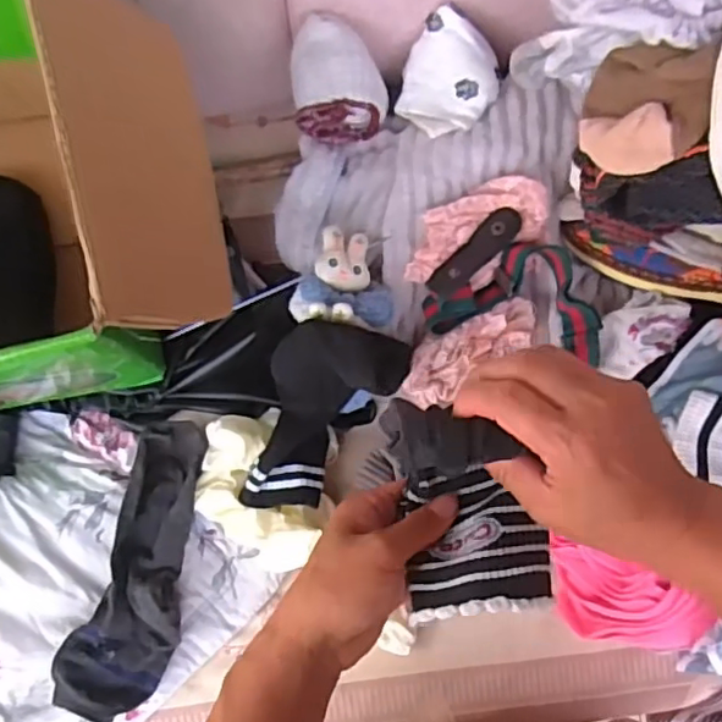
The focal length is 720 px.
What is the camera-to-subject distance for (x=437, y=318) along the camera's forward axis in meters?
0.632

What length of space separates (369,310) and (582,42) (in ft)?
0.779

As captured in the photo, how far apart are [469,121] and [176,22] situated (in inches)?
9.48

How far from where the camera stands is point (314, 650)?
0.311m

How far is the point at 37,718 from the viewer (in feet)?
2.069

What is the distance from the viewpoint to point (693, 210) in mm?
494

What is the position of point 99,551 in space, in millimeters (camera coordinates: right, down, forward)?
(-237, 177, 640)

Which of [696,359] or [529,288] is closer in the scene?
[696,359]

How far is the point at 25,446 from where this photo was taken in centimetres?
66.3

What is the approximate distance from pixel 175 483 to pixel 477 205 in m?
0.356

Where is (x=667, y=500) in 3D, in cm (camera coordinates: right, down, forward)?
(13.8, 6.4, 30.9)

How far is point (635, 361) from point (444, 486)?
0.983 feet

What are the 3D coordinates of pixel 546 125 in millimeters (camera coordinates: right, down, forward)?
(155, -185, 633)

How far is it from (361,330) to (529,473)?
0.283 m

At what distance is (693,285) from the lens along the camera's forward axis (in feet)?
1.914

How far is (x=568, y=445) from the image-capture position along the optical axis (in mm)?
299

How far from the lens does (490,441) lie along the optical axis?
325 millimetres

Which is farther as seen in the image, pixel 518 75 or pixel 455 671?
pixel 455 671

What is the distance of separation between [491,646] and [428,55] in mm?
519

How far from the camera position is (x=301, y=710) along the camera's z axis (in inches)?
11.97
